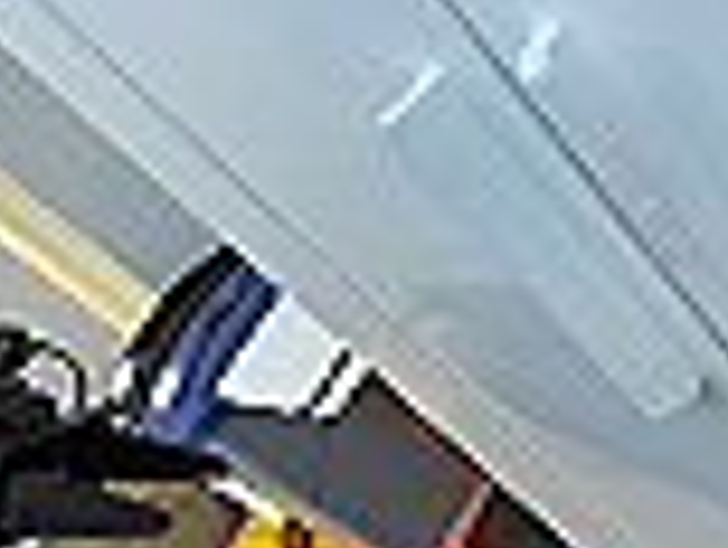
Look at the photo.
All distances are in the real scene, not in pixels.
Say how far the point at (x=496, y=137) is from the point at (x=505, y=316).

It comes to 165 mm.

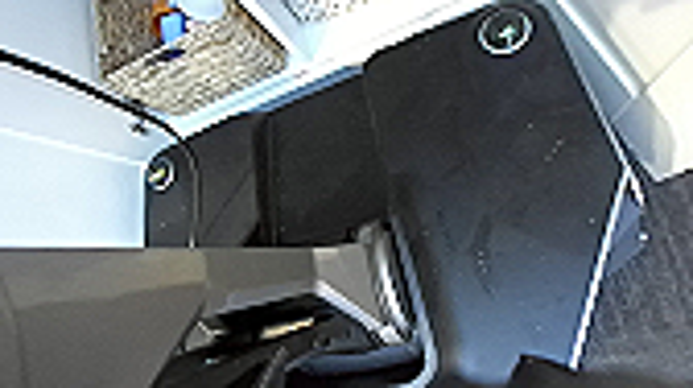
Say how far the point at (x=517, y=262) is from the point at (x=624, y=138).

It comes to 325 mm.

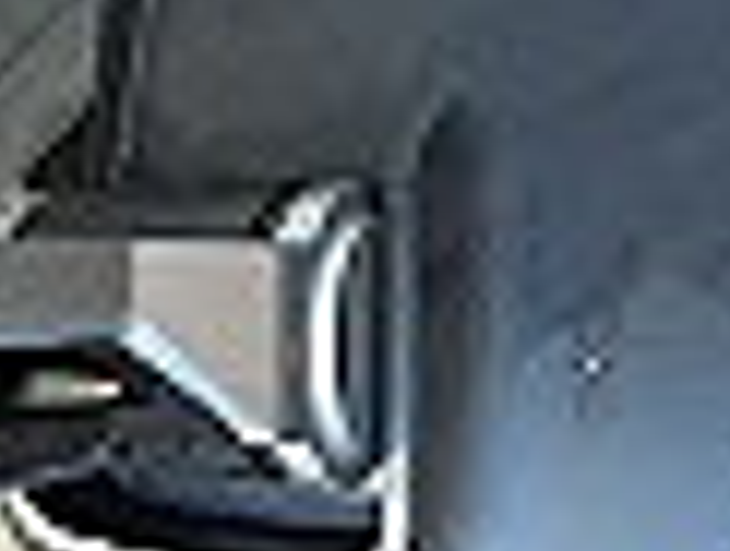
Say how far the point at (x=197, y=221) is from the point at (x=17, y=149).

It comes to 196 mm.

